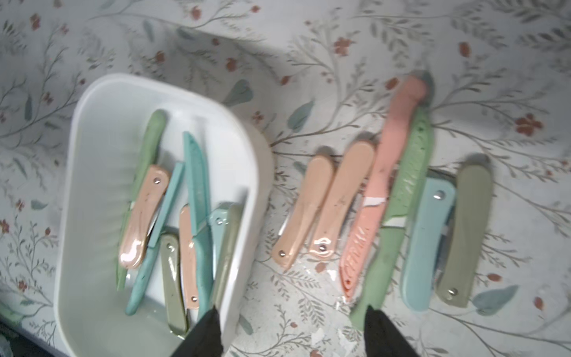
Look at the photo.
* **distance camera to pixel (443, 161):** 7.6 inches
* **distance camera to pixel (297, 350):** 9.8 inches
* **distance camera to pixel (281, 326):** 9.9 inches
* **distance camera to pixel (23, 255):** 14.3 inches
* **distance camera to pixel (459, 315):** 7.9 inches
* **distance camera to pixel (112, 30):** 10.9 inches
